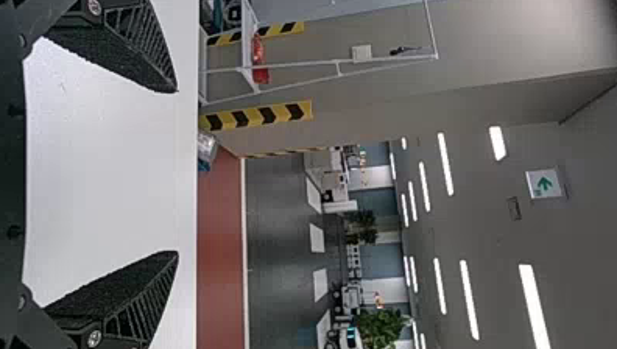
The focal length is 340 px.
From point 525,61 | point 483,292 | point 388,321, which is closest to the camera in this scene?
point 525,61

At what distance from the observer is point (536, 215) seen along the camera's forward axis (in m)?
3.21

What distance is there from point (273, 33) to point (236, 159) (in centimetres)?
123.1

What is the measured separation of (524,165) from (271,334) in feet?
10.20

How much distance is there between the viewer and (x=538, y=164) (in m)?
3.08

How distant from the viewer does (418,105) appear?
221.2 cm

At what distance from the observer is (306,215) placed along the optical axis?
6.34m

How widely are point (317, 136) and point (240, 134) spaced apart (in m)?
0.58

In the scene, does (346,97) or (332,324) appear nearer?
(346,97)

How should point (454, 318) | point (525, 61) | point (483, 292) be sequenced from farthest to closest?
1. point (454, 318)
2. point (483, 292)
3. point (525, 61)

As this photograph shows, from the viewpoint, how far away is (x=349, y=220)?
1380.6 cm

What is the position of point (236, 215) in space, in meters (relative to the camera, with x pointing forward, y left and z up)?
(2.999, 0.640, -0.365)

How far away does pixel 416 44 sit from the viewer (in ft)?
7.08

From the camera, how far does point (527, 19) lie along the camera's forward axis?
2.06 meters

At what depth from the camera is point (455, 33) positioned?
2.13m

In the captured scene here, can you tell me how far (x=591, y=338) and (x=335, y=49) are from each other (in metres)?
2.93

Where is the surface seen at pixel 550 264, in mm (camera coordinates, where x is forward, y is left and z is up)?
(3054, -2203, -815)

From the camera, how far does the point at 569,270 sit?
279.0 cm

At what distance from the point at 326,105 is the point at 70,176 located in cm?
195.2

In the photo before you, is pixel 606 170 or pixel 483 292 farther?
pixel 483 292

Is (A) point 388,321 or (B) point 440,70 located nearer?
(B) point 440,70

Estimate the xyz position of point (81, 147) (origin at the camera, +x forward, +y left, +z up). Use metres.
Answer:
(0.326, 0.221, 0.027)

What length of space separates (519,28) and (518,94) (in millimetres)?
399
